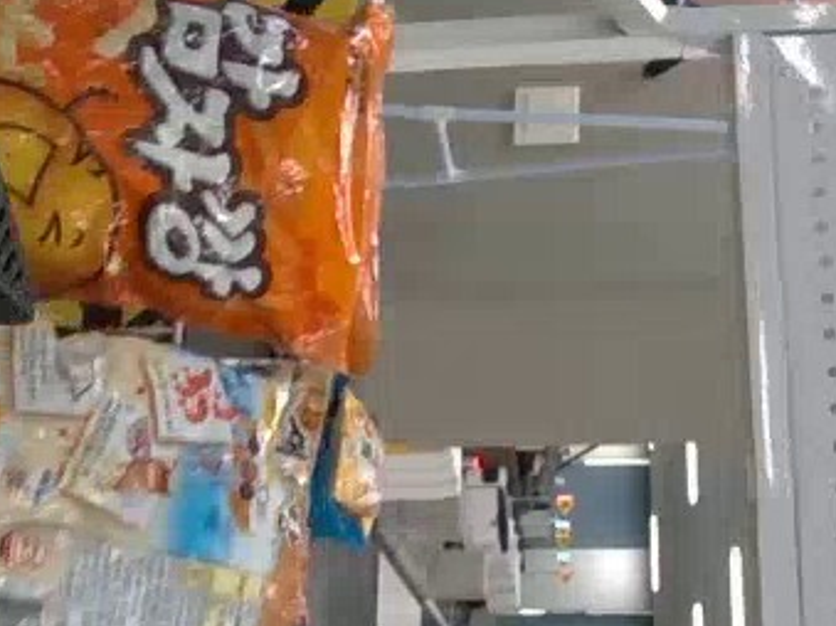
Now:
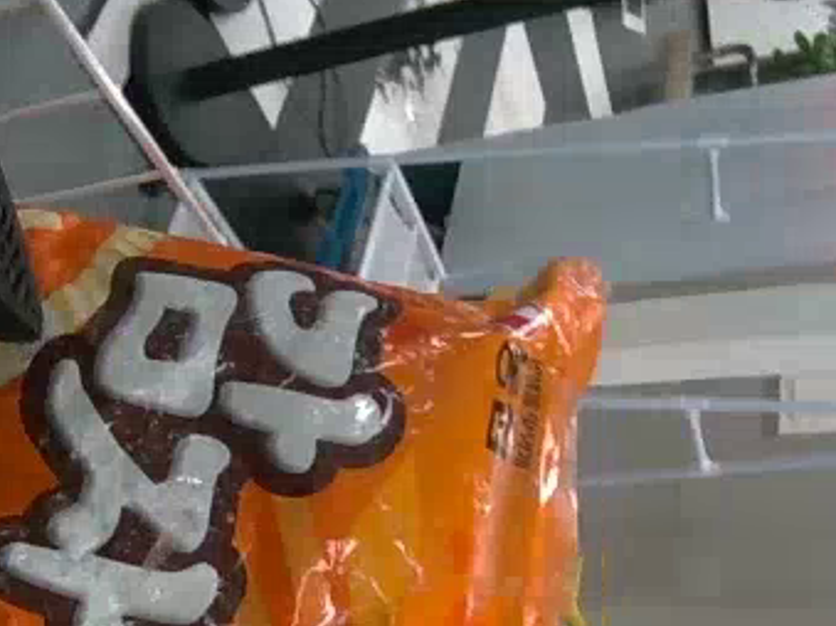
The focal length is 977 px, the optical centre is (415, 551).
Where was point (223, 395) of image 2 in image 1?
[223, 68]
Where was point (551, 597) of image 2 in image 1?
[375, 186]
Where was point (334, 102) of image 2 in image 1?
out of view
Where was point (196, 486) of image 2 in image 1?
[216, 115]
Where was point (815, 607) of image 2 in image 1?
[542, 301]
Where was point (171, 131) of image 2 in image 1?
out of view
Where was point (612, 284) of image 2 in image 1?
out of view
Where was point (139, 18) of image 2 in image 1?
out of view
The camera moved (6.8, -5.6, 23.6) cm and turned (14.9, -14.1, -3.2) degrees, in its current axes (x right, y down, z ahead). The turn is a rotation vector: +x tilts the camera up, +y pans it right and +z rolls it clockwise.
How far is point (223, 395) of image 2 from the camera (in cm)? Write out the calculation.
Match in image 1: (223, 68)
Lens distortion: small
Corrected for the turn = (223, 68) rotated by (-14.9, 14.1, 3.2) degrees = (491, 357)
Shift in x = 491 - 223 = 268 px
Pixels from centre = 491 - 415 = 76 px
Depth = (focal length * move right - pixels from centre * move ahead) / shift = (977 * 6.8 - 76 * 23.6) / 268 = (6643.6 - 1793.6) / 268 = 4850 / 268 = 18.1 cm
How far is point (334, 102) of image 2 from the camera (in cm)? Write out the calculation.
Match in image 1: out of view, so can't triangulate
Depth by eye ≈ 264.5 cm
